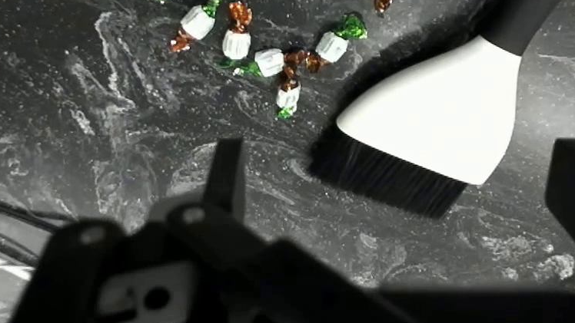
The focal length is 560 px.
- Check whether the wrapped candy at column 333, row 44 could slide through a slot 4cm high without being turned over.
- Yes.
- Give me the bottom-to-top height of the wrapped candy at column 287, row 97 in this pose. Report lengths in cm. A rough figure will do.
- 2cm.
